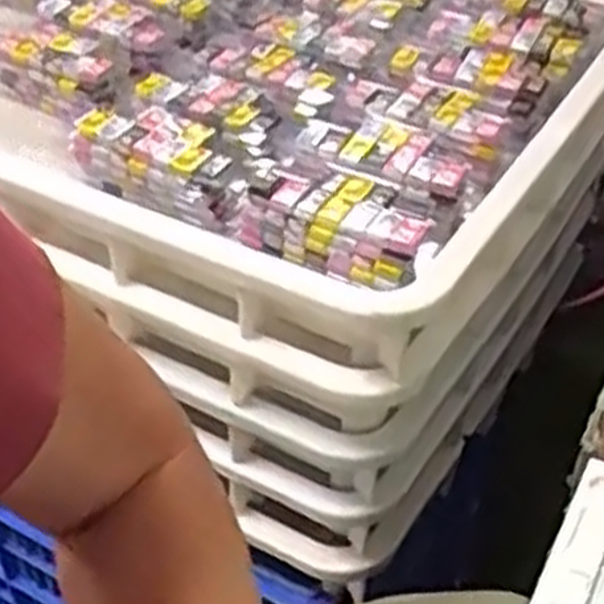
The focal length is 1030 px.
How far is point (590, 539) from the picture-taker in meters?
0.564

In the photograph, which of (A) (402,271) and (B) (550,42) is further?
(B) (550,42)

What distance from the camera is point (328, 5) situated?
2.815 feet

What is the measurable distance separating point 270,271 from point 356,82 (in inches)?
8.93

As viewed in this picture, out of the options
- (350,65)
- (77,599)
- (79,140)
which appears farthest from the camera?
(350,65)

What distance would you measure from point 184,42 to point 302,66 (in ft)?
0.401

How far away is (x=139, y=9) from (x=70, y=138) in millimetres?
179

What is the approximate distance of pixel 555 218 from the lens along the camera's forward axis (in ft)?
2.569

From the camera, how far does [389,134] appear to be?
714mm

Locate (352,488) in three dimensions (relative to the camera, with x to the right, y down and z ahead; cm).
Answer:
(3.4, 12.9, 71.3)

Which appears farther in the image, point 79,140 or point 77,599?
point 79,140

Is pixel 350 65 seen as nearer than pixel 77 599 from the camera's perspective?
No

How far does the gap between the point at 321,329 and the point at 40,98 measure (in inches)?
12.70

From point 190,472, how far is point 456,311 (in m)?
0.332

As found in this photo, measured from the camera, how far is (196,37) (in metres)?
0.860

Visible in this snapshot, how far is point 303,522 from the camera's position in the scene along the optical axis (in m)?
0.748

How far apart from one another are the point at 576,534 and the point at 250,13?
513 millimetres

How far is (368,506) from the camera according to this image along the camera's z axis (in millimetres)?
714

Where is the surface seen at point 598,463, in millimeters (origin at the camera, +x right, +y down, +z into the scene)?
(168, 92, 596)

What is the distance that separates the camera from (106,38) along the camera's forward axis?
0.809m

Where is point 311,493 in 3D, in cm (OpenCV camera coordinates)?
(0.6, 13.4, 72.0)

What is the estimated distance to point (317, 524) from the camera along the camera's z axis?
0.751 meters

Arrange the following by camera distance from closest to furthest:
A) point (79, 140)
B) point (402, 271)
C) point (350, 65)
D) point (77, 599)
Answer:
1. point (77, 599)
2. point (402, 271)
3. point (79, 140)
4. point (350, 65)
